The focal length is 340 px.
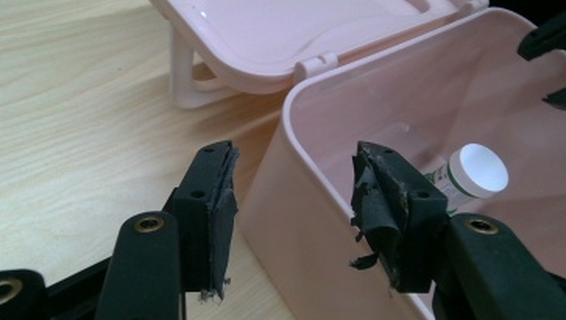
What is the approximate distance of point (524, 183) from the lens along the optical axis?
0.922 ft

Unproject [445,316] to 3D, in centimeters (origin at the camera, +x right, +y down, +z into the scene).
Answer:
(3.4, 3.3, 7.3)

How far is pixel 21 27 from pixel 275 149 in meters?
0.263

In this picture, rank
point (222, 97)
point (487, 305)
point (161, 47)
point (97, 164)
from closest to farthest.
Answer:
point (487, 305), point (97, 164), point (222, 97), point (161, 47)

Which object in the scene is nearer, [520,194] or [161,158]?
[161,158]

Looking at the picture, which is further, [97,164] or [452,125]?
[452,125]

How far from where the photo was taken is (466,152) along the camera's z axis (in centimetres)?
26.1

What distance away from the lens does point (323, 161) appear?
284mm

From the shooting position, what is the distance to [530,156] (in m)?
0.270

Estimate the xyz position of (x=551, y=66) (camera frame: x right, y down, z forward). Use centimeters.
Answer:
(18.3, -6.4, 23.8)

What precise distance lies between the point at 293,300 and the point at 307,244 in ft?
0.208

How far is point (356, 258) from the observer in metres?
0.134

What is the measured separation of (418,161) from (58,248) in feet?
0.959

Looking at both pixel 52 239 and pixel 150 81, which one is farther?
pixel 150 81

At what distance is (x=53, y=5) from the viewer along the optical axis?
28.7 cm

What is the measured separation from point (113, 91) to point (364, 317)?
0.240 m

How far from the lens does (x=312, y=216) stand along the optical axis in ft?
0.491

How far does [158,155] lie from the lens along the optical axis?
248mm

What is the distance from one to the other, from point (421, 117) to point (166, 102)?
0.233m

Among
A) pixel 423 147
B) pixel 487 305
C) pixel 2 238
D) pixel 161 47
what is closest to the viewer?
pixel 487 305

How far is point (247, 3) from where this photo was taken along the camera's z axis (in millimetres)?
222

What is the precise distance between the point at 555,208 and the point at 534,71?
108 millimetres

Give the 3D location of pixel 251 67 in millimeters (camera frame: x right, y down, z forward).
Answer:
(-14, -42, 152)
